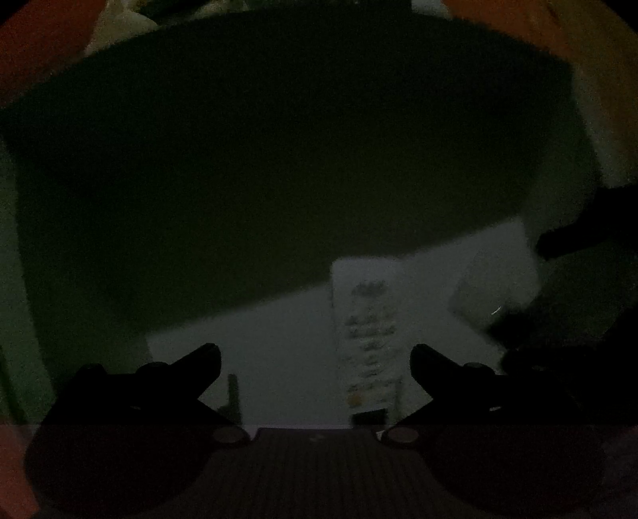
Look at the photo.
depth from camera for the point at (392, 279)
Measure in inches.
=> 8.2
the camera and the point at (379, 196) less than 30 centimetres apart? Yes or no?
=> yes
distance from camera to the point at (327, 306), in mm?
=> 199
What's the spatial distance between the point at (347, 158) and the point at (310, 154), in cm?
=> 2.8
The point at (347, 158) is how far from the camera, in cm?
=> 20.9
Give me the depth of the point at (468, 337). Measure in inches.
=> 8.6
